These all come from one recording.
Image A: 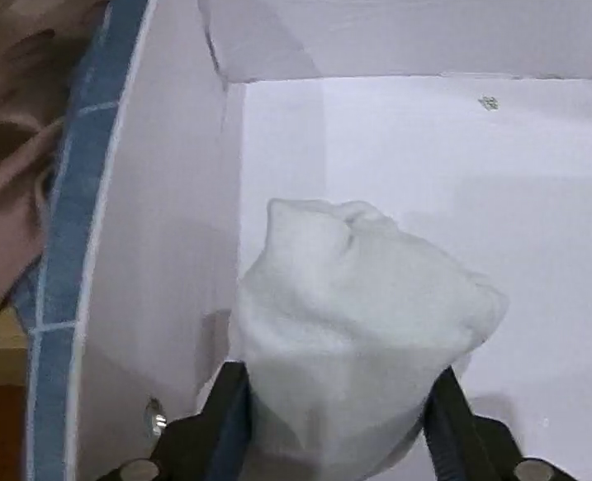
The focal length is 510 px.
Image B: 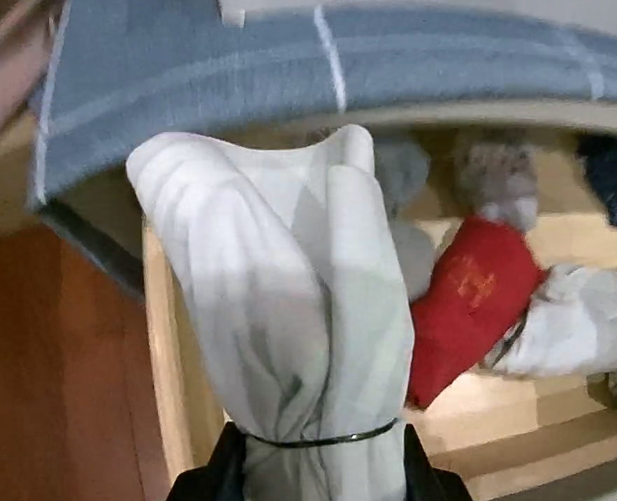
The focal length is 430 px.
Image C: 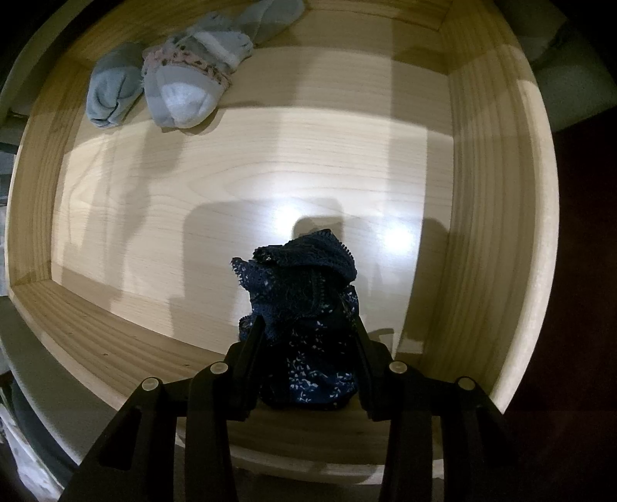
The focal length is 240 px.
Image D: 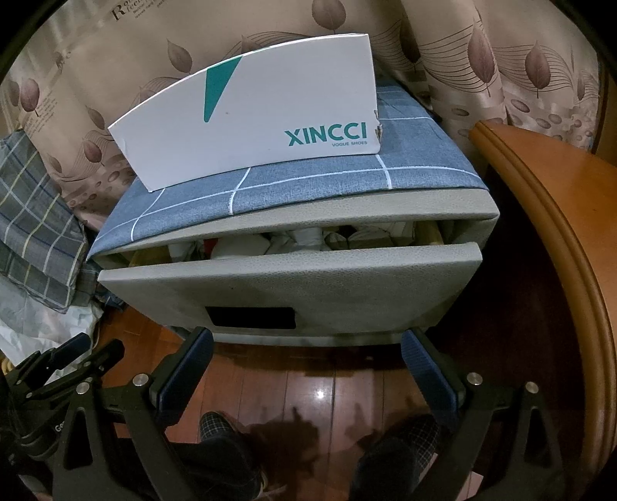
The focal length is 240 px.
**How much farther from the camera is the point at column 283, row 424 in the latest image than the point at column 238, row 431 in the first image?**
36.2 cm

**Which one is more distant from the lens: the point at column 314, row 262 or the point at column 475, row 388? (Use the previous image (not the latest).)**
the point at column 314, row 262

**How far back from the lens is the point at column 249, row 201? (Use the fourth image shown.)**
20.8 cm

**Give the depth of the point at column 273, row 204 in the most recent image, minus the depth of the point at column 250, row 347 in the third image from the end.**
10.6 cm

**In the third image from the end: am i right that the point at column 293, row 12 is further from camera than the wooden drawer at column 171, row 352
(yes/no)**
no

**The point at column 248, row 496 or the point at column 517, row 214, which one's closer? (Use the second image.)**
the point at column 248, row 496

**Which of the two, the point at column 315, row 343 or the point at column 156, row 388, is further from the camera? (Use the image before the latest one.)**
the point at column 315, row 343

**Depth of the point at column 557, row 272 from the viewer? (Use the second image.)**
24.7 cm

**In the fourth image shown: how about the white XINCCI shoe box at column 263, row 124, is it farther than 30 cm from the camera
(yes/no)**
no

